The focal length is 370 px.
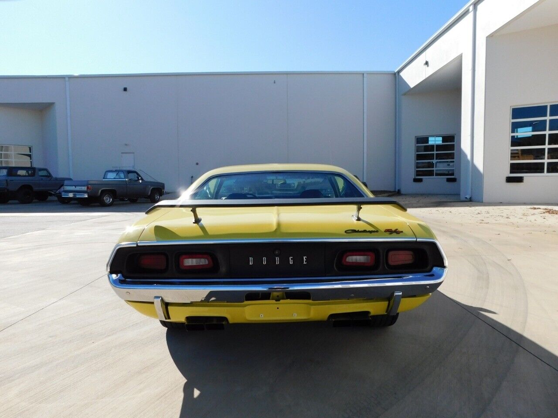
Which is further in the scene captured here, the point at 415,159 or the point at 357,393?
the point at 415,159

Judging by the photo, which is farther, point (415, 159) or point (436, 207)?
point (415, 159)

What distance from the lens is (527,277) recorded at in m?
3.97

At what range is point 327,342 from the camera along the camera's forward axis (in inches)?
104

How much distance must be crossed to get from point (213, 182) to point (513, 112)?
1087 centimetres

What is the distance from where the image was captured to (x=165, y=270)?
6.75ft

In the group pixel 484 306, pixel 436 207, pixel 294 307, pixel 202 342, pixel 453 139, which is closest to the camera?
pixel 294 307

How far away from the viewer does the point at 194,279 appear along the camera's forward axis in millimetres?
2018

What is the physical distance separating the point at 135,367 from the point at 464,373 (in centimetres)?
198

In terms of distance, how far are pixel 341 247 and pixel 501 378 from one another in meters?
1.20

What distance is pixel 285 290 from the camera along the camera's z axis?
190 cm

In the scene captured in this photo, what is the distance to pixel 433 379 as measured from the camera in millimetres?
2127

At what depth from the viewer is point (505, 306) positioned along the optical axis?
3182mm

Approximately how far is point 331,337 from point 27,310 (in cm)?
265

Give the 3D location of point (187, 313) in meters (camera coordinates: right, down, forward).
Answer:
(-0.49, 0.56, 2.01)

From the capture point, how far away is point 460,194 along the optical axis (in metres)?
14.1

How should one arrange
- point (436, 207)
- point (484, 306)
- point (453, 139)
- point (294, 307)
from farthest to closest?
point (453, 139)
point (436, 207)
point (484, 306)
point (294, 307)

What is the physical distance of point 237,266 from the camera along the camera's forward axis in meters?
2.02

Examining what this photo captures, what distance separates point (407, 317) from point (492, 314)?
2.30ft

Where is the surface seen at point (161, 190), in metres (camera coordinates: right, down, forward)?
(-5.21, -0.84, 16.59)

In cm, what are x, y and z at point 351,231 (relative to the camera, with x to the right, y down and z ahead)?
(39, 12, 204)

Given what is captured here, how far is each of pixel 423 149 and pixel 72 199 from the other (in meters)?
14.7

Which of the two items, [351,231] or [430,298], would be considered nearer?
[351,231]
